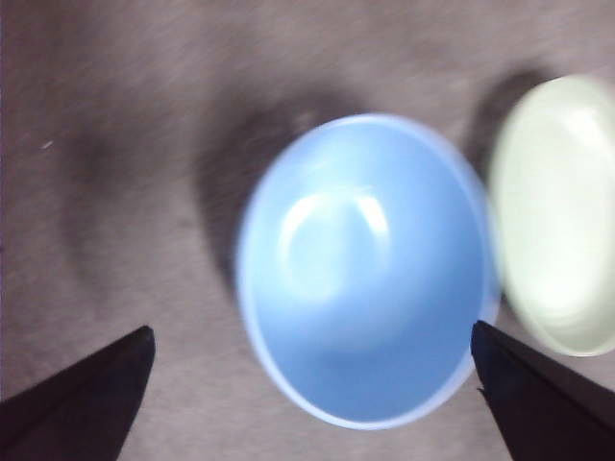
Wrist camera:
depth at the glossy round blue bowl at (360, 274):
244 mm
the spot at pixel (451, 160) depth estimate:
221 mm
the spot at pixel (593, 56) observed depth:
372 mm
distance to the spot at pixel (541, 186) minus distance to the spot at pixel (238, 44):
100 mm
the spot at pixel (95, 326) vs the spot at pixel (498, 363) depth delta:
85 mm
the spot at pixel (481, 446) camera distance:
296 mm
